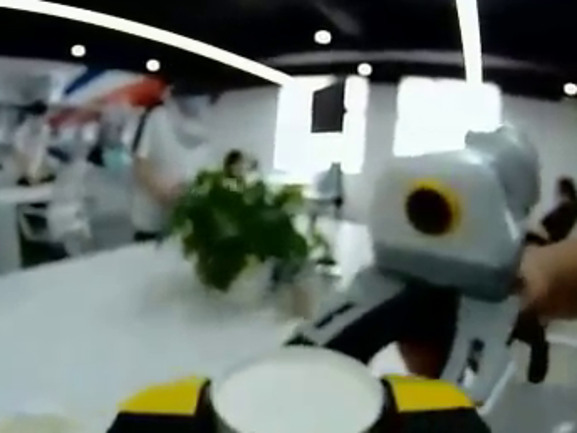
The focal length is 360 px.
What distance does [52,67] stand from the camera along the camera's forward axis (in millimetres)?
4063

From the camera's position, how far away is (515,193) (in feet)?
0.49

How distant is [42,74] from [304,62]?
12.822ft

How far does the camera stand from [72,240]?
89.08 inches

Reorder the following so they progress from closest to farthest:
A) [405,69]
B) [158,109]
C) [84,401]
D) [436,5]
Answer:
[84,401], [158,109], [436,5], [405,69]

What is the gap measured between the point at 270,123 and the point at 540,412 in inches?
254.63

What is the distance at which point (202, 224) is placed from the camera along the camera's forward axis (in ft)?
2.41

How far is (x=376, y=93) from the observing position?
551.2 cm

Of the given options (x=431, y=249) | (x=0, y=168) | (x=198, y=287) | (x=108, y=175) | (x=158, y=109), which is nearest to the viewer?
(x=431, y=249)

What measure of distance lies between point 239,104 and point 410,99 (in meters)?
3.33

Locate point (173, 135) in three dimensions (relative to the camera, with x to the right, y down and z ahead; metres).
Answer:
(-0.502, -0.359, 1.488)

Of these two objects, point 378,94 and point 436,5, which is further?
point 378,94

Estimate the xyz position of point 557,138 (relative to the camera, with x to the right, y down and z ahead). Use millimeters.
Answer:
(3983, -1192, 4113)

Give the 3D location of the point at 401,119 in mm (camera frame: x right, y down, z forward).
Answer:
(1792, -1535, 5346)

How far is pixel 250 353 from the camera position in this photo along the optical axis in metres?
0.62

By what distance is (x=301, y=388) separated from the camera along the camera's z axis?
3.79 inches

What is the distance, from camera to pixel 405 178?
0.16m

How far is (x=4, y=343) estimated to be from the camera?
49.6cm

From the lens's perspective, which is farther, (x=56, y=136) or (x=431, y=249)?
(x=56, y=136)

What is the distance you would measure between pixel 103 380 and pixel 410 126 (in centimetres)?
555.3

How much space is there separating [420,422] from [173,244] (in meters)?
1.34

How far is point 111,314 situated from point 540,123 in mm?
5681

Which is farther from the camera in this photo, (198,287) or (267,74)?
(267,74)
